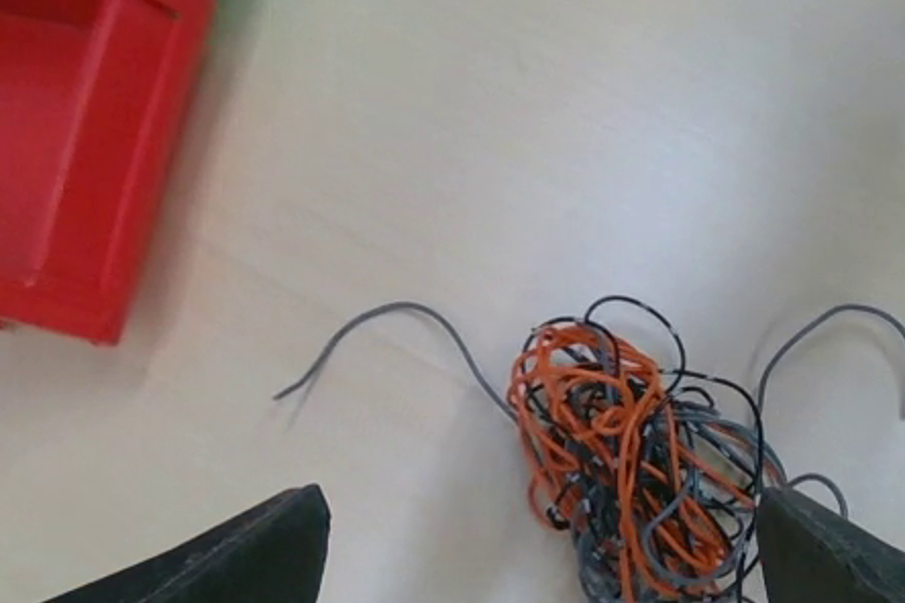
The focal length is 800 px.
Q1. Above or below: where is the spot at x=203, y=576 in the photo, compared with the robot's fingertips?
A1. below

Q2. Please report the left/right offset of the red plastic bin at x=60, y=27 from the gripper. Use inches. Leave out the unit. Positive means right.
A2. -6.8

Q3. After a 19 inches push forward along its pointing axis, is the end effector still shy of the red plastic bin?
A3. no

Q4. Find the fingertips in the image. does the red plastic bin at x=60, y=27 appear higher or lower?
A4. higher

